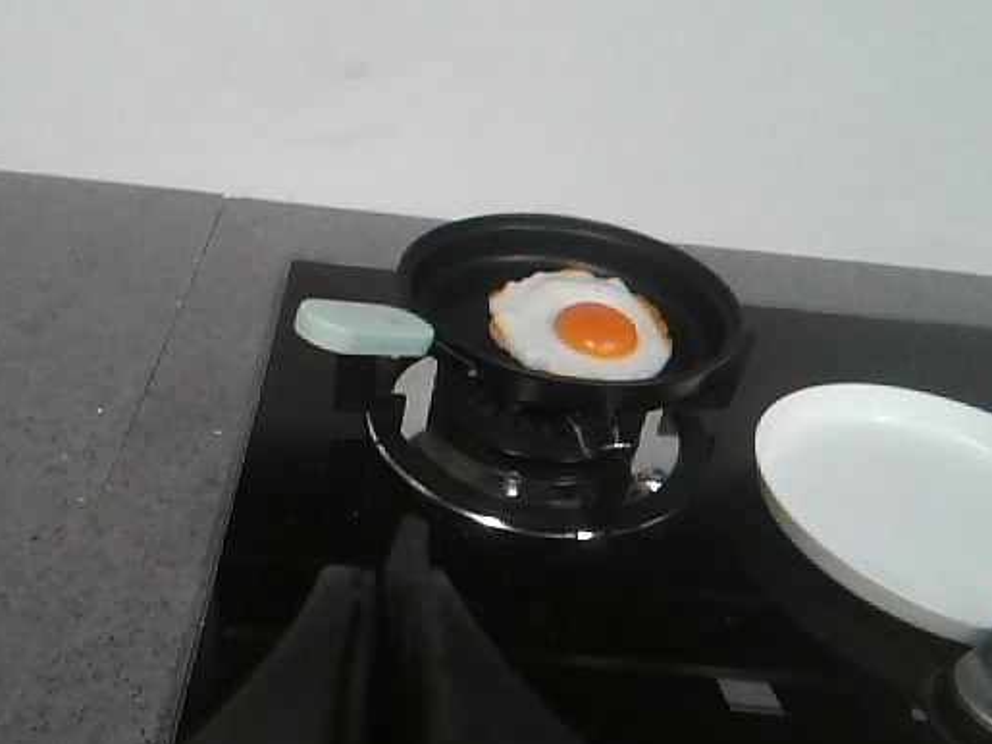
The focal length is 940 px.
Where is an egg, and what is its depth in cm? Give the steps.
Pixel: (573, 322)
Edges: (490, 324), (665, 324)
Size in pixels = 665 - 490 = 175 px
Physical size ~ 8.7 cm
Depth = focal length * physical size / size in pixels = 940 * 8.7 / 175 = 46.7 cm
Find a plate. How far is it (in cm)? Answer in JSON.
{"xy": [881, 477], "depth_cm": 49.2}
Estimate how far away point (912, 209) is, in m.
0.710
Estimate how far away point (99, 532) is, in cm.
42.0
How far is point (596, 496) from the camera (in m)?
0.441
